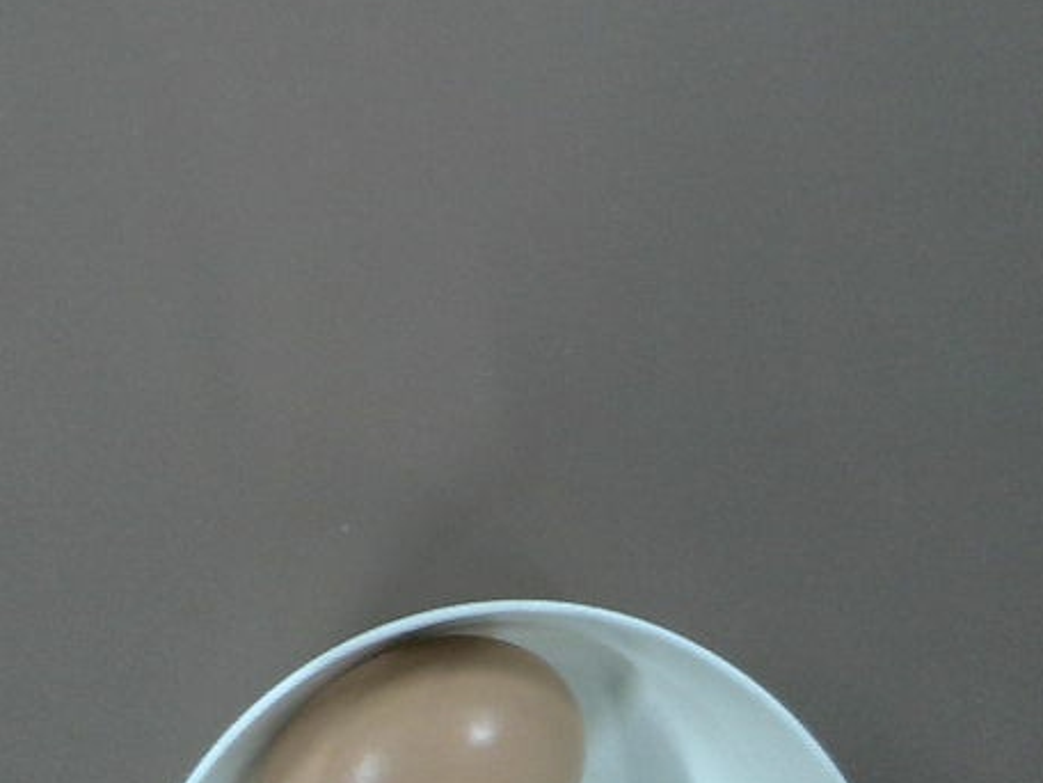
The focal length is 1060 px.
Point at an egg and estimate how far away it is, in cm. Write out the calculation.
Pixel: (444, 745)
Endpoints: (273, 742), (584, 742)
Apparent size = 584 - 273 = 311 px
Physical size: about 5.5 cm
Depth = focal length * physical size / apparent size = 1060 * 5.5 / 311 = 18.7 cm
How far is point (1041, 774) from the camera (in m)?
0.212
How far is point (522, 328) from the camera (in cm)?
21.8
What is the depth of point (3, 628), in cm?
20.6
